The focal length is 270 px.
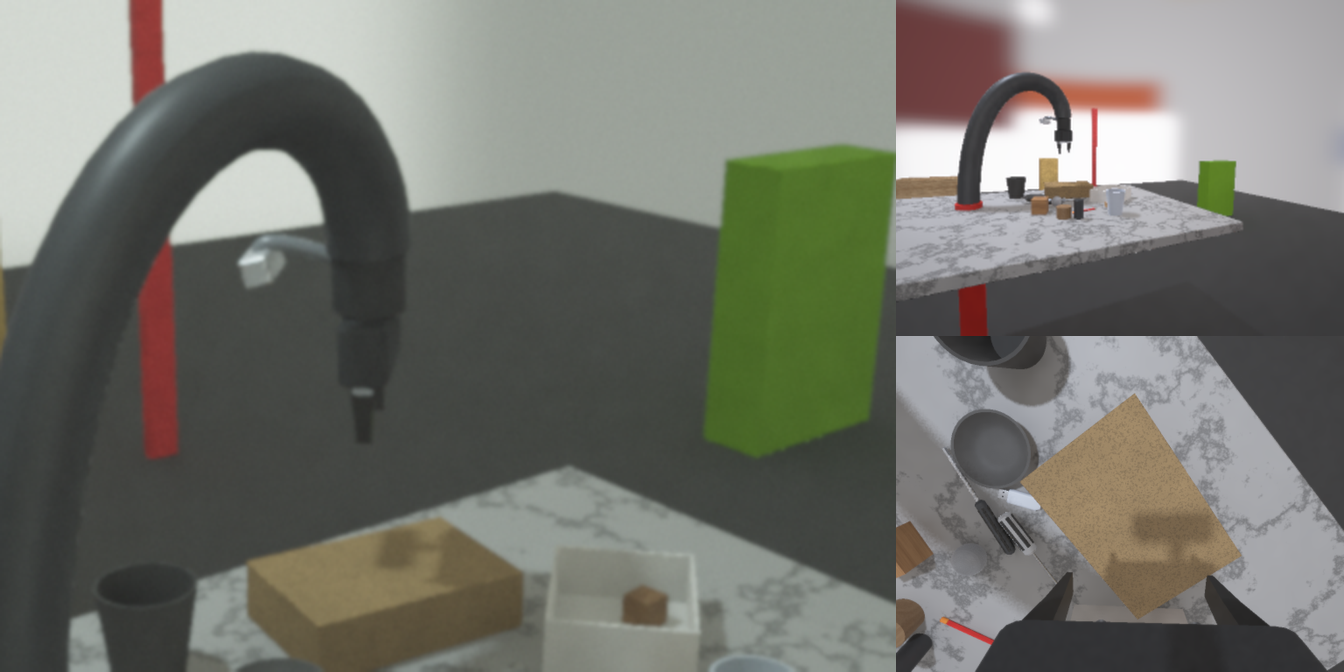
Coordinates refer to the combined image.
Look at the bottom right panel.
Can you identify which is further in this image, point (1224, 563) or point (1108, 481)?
point (1224, 563)

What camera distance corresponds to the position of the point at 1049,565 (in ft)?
1.200

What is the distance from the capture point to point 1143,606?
0.320 m

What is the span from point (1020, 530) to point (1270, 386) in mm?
1058

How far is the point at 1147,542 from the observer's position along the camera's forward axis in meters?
0.297

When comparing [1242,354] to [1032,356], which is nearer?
[1032,356]

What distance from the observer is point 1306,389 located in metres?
1.006

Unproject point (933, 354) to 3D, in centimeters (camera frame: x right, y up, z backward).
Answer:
(-20.0, 16.0, -29.1)

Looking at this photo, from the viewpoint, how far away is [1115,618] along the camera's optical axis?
14.27 inches

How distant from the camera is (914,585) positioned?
371 mm

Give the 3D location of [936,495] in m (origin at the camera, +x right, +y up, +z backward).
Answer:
(-0.227, 0.010, -0.335)

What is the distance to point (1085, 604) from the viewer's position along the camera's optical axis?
384mm

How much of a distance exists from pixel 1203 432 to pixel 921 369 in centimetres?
32.2

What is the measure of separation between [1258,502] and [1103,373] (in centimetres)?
24.7

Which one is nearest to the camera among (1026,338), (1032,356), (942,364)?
(1026,338)

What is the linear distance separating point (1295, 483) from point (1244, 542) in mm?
96

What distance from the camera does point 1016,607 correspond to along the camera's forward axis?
0.384 meters
